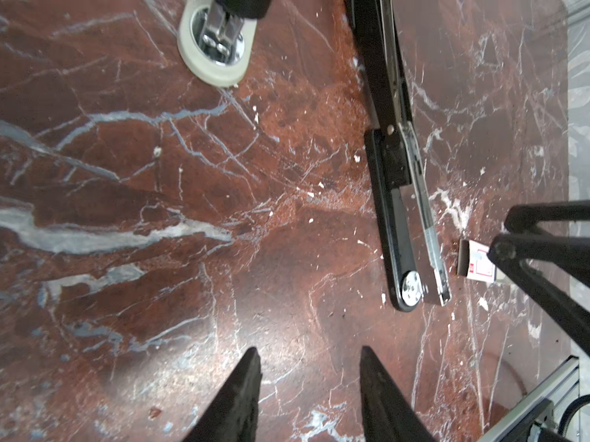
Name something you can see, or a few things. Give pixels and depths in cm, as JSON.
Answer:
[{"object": "stapler", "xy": [397, 214], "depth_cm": 20.7}]

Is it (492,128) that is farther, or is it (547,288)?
(492,128)

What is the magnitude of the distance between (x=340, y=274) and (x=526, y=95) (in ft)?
1.51

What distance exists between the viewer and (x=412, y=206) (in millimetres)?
192

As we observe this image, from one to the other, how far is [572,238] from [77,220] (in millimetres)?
219

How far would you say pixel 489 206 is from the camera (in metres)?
0.31

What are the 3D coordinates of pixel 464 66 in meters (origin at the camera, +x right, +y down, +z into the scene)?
(0.205, -0.175, 0.286)

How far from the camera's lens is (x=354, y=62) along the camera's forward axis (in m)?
0.20

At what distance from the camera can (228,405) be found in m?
0.07

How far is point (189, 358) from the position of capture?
0.14 metres

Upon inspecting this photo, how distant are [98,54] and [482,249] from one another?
36.2 centimetres

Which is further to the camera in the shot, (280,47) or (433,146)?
(433,146)

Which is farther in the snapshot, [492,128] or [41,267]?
[492,128]

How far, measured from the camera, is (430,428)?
24.2 centimetres

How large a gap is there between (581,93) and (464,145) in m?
0.55

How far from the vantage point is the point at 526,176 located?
14.97 inches

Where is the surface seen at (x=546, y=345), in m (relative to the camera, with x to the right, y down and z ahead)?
(0.450, 0.208, 0.417)

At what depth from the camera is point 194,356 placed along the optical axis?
13.8 centimetres
